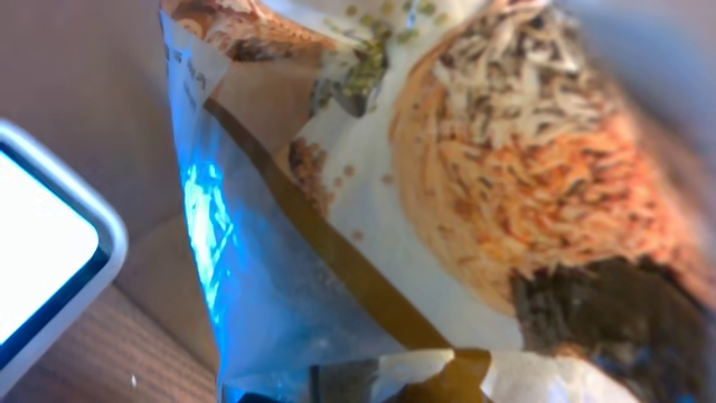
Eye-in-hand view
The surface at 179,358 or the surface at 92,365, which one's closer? The surface at 92,365
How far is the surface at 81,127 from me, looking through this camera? 20.6 cm
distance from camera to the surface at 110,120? 20.3 cm
